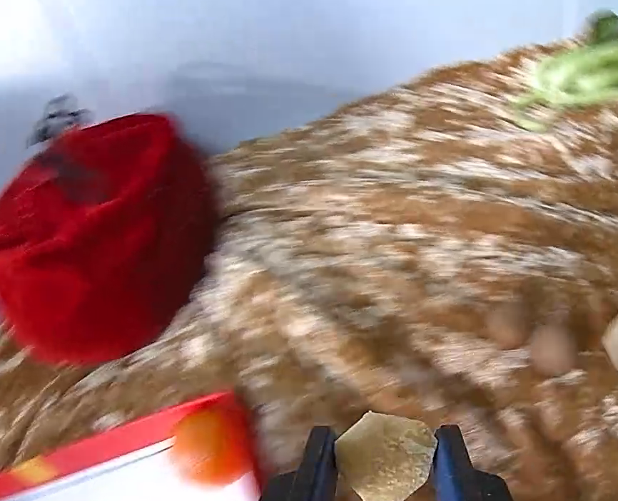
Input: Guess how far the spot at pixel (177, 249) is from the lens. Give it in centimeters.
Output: 24.0 centimeters.
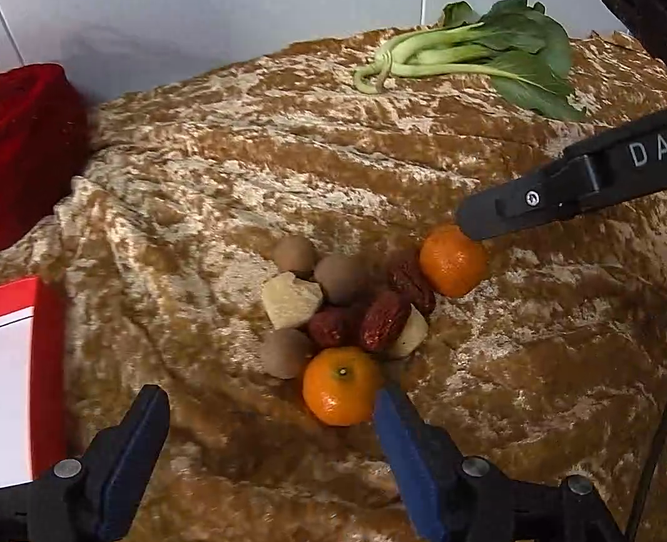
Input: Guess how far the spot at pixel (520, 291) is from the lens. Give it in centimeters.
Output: 18.5 centimeters.
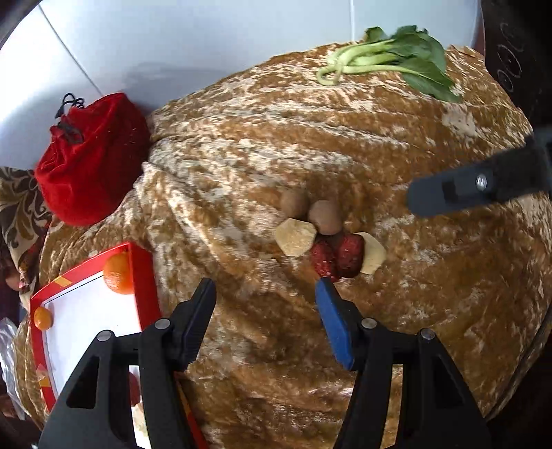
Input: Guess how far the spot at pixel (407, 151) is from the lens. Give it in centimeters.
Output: 14.8 centimeters.
